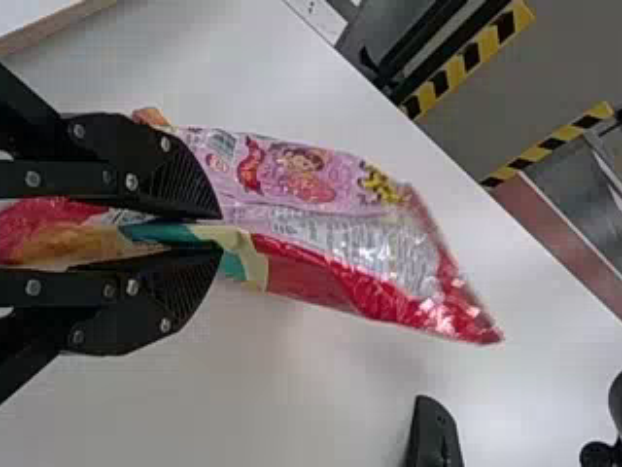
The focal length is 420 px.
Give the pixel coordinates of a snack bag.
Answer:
[319,228]

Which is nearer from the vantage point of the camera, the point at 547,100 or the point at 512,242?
the point at 512,242

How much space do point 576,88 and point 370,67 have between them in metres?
1.092

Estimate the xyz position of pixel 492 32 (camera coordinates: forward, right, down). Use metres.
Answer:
(1.820, 0.819, -0.907)

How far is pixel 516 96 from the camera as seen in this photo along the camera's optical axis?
1.971 meters

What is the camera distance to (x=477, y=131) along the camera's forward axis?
2.147 m

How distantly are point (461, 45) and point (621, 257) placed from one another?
3373mm

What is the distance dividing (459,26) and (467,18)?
4.9 cm

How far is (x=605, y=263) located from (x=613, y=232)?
1128 millimetres

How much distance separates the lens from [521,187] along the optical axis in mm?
3064

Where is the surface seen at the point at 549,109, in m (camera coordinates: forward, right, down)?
(1.968, 1.172, -0.608)

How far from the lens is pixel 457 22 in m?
2.087

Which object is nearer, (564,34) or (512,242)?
(512,242)

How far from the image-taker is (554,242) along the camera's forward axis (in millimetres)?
2932

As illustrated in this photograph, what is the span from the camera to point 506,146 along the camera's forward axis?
215.7 cm

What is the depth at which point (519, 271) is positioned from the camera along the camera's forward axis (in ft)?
1.909

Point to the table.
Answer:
[271, 388]

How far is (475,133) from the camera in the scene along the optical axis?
2155mm
